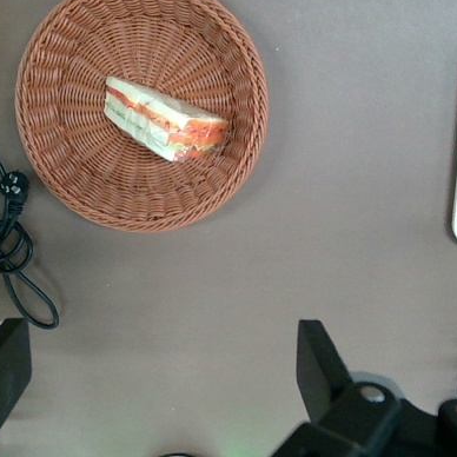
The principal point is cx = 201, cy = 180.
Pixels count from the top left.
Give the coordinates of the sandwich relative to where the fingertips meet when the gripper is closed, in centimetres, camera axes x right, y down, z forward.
(-2.4, -11.4, 30.2)

